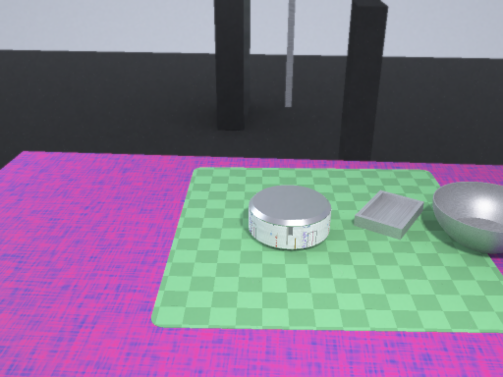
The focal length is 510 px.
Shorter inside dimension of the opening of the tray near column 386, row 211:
4 centimetres
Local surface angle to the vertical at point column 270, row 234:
0 deg
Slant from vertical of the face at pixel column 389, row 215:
90 deg
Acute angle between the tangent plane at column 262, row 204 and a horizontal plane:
0 deg
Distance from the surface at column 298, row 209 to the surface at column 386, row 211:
12 centimetres
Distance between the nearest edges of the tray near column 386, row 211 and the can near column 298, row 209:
3 centimetres
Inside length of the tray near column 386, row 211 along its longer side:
6 centimetres
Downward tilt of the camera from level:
27 deg
